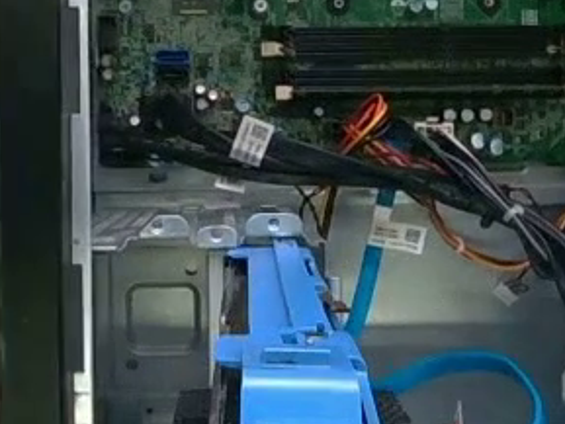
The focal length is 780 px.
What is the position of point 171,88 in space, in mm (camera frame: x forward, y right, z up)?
(371, -54, 60)

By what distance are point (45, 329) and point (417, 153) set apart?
0.180m

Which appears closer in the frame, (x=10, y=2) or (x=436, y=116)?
(x=10, y=2)

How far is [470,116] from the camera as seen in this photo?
1.235 feet

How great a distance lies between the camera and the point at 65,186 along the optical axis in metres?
0.221

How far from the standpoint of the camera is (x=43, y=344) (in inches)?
8.79

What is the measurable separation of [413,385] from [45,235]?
0.804ft

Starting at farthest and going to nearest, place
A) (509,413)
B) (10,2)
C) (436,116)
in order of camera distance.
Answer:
(509,413) > (436,116) > (10,2)

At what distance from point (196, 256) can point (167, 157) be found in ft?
0.261

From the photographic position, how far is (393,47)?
37.4 cm

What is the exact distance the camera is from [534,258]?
1.081 ft

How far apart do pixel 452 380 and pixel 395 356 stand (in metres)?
0.032

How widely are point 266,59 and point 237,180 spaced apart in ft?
0.214

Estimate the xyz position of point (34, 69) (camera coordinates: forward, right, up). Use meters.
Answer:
(0.216, -0.071, 0.041)

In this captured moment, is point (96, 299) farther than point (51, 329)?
Yes

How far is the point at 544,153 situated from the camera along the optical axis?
0.394m

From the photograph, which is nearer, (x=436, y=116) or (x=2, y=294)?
(x=2, y=294)

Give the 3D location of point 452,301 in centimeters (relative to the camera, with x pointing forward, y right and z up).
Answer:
(41.1, 8.7, -4.5)

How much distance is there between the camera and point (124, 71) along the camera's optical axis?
370mm

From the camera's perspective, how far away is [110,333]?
0.395m

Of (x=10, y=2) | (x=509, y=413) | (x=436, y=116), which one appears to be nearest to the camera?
(x=10, y=2)

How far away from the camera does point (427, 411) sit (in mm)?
417

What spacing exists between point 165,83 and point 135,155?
3.8cm
